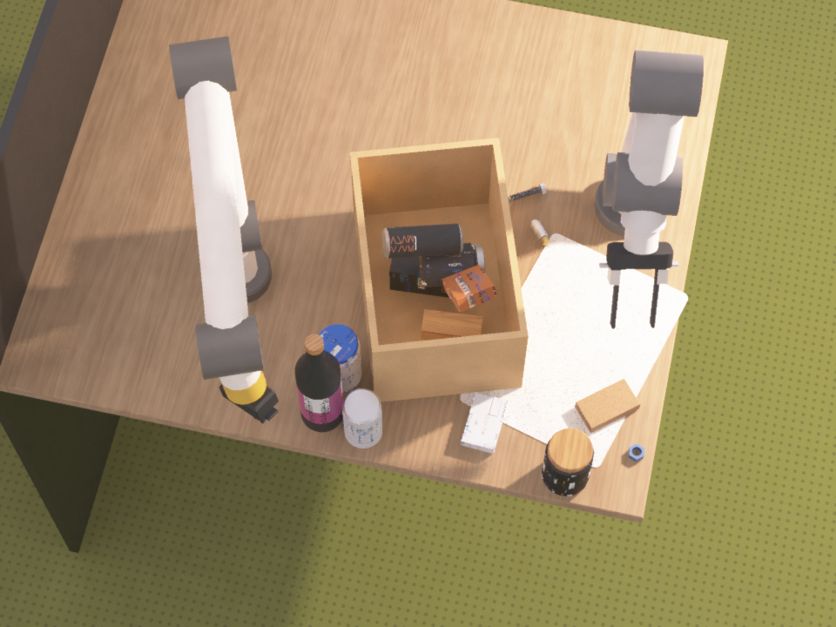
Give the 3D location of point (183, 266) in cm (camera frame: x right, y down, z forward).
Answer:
(-42.5, -8.4, 347.4)

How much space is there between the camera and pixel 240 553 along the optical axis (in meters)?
4.232

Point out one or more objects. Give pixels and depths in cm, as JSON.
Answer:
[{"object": "bottle", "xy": [319, 387], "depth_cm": 316.4}, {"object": "plug", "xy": [540, 232], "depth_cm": 348.1}]

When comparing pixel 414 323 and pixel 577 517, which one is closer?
pixel 414 323

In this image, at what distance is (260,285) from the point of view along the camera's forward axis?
3.420 m

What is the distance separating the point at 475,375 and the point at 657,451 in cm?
114.0

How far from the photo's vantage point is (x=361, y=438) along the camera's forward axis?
3.279 m

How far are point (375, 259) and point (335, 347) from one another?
0.907 feet

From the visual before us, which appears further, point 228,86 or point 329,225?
point 329,225

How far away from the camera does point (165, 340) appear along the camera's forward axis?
3413 mm

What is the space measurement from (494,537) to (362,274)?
1.145 metres

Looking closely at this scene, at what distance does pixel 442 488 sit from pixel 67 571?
848 millimetres

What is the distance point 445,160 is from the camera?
336.0cm

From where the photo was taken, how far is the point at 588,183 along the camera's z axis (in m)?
3.546

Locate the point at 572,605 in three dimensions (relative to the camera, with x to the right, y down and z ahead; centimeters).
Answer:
(33.7, 63.7, 418.3)

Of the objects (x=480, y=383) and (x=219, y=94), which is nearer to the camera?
(x=219, y=94)

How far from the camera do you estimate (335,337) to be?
3265 millimetres

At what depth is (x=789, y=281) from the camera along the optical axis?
14.798 feet
